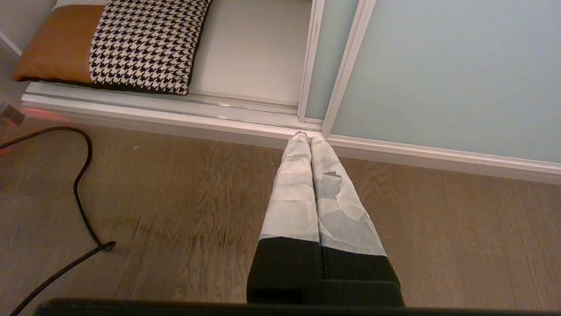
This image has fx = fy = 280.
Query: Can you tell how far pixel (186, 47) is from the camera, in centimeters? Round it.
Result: I'd say 72 cm.
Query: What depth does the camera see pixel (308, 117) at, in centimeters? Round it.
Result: Depth: 72 cm.
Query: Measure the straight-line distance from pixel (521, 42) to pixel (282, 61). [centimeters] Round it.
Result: Best guess: 54 cm.
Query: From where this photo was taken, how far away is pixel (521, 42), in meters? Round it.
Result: I'd estimate 0.44 m.
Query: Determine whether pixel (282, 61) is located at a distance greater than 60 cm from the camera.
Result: yes
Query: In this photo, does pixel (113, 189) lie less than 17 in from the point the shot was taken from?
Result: no
